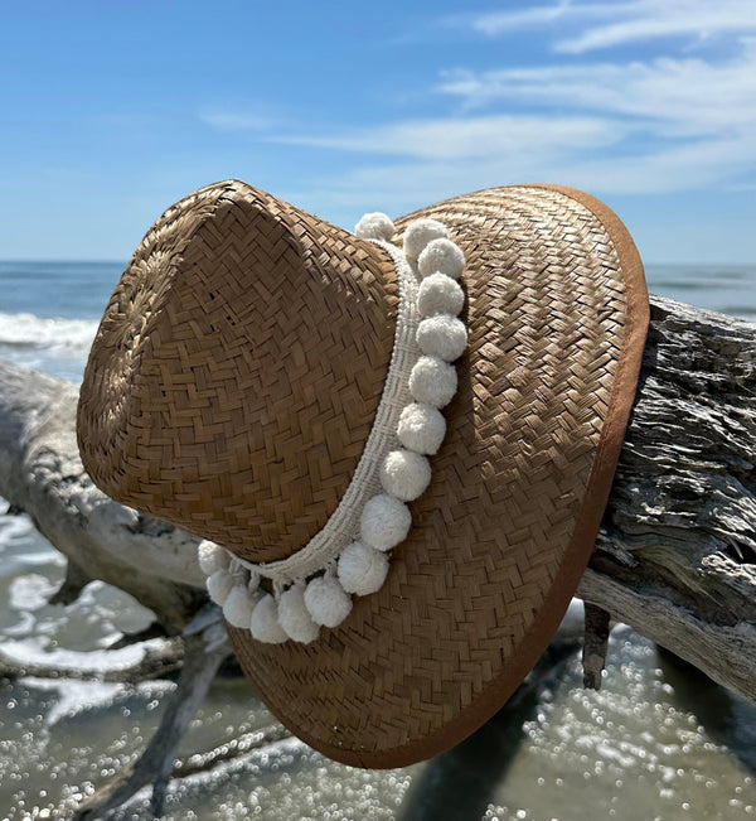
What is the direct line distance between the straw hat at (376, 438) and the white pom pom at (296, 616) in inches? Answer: 4.3 inches
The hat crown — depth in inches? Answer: 22.3 inches
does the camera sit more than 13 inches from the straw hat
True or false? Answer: true
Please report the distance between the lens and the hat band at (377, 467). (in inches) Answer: 22.8 inches
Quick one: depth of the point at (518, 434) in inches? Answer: 22.0 inches
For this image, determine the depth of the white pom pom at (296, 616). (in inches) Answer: 24.2 inches
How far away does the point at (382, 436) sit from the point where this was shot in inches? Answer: 22.7 inches
